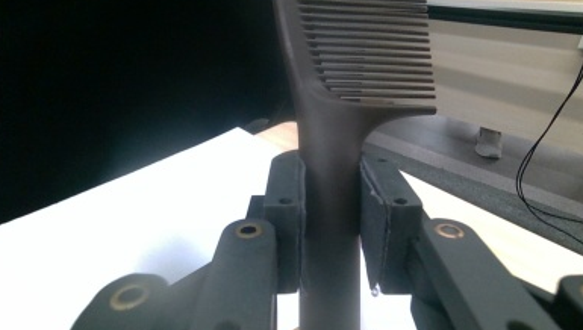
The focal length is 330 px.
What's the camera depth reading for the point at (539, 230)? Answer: approx. 1.19 m
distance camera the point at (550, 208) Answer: approx. 1.26 m
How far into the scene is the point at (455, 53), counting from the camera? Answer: approx. 1.28 m
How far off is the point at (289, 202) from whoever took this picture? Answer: approx. 0.08 m
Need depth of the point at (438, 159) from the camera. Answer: approx. 1.64 m
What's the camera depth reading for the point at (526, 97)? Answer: approx. 1.15 m
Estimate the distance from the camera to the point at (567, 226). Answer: approx. 1.20 m
